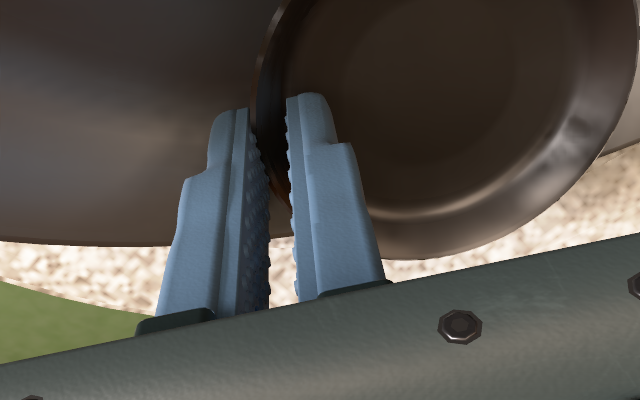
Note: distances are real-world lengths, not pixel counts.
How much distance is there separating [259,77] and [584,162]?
0.099 m

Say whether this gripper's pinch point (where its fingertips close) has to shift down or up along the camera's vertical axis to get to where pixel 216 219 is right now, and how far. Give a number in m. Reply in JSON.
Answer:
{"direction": "down", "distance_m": 0.022}

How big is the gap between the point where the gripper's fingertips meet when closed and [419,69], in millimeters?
44

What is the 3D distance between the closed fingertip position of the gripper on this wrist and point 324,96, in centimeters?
1.7

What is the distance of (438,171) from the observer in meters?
0.174

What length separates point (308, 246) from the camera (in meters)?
0.096

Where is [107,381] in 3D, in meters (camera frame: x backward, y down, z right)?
(-0.064, 0.021, -0.025)

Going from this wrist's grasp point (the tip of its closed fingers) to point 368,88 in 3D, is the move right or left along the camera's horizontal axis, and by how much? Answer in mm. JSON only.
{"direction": "right", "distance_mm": 26}

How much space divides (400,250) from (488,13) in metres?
0.073

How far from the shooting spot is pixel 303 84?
5.87 inches

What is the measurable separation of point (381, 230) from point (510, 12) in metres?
0.072

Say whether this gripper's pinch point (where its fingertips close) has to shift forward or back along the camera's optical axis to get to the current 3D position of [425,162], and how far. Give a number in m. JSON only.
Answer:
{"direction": "forward", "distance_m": 0.021}

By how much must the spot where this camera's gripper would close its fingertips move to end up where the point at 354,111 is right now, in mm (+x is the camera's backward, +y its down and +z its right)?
(-7, -7, 22)

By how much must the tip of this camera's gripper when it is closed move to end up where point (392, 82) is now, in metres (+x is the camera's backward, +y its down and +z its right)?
(-0.004, -0.015, 0.032)

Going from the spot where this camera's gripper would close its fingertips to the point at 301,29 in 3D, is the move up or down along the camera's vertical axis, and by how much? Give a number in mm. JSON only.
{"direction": "up", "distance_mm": 25}

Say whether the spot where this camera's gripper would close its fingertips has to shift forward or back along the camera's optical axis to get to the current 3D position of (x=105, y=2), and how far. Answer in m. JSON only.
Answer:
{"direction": "back", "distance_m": 0.027}

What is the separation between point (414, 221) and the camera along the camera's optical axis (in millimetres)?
177

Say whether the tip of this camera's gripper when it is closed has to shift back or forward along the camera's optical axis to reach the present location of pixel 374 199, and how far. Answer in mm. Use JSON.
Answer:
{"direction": "forward", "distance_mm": 23}

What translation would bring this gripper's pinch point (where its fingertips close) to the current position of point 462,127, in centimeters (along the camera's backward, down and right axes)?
(-1.5, -0.4, 5.5)

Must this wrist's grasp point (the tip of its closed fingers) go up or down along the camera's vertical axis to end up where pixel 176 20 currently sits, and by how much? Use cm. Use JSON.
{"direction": "up", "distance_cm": 2.6}
